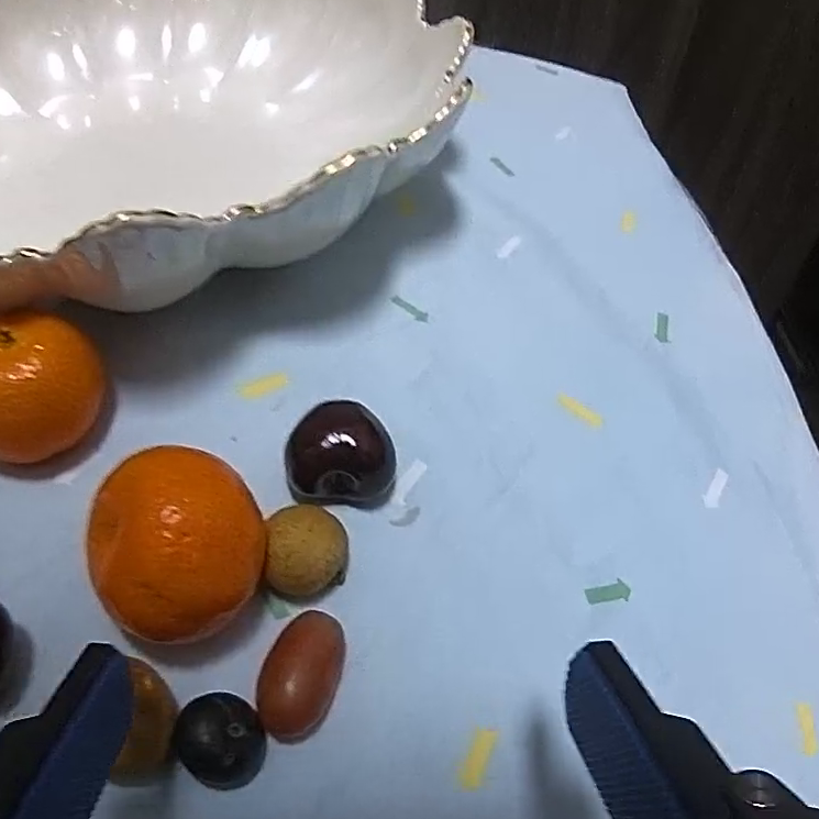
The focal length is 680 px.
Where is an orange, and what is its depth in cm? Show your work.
Position in the image: (176, 527)
Endpoints: (175, 445), (175, 642)
Apparent size = 642 - 445 = 197 px
Actual size: about 4.5 cm
Depth = focal length * actual size / apparent size = 680 * 4.5 / 197 = 15.5 cm
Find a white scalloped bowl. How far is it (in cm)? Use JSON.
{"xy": [109, 140], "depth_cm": 28.9}
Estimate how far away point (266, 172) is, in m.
0.272
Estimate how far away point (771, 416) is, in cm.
20.4
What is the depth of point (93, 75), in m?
0.307
